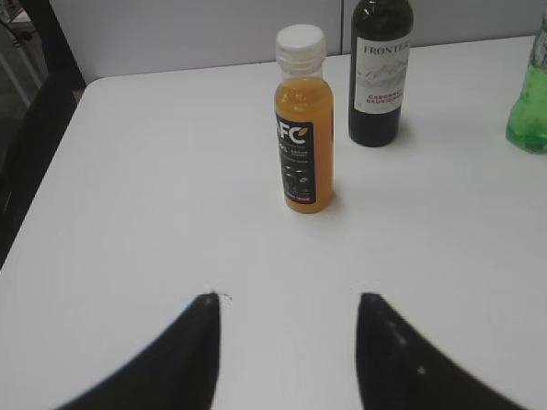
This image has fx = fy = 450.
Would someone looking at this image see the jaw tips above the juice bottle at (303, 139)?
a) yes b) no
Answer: b
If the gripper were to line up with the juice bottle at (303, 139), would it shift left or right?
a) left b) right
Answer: b
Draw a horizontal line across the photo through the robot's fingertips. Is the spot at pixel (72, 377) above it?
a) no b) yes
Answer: a
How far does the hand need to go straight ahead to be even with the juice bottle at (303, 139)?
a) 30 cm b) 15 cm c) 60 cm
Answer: a
